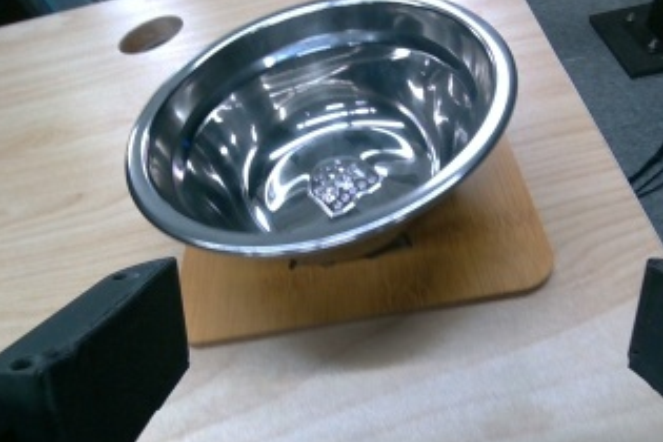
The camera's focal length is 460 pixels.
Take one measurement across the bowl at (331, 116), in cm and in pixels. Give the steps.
Physical size ≈ 12.9 cm
Edge pixels: (130, 148), (512, 105)
Size in pixels = √((512 - 130)² + (148 - 105)²) = 384 px
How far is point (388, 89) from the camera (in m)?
0.20
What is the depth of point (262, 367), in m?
0.16
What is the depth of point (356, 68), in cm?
20.2
